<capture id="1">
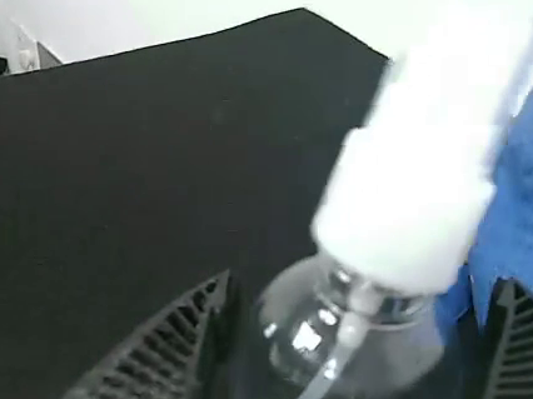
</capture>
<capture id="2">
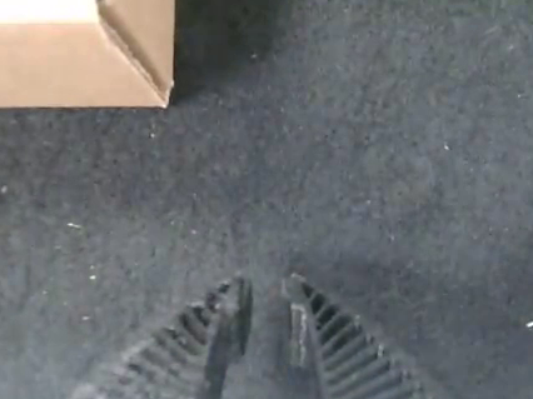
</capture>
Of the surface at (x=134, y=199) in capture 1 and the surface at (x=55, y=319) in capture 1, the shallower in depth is the surface at (x=55, y=319) in capture 1.
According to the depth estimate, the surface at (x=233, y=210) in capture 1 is 0.272 m from the camera.
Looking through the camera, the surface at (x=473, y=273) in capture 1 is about 0.213 m away.
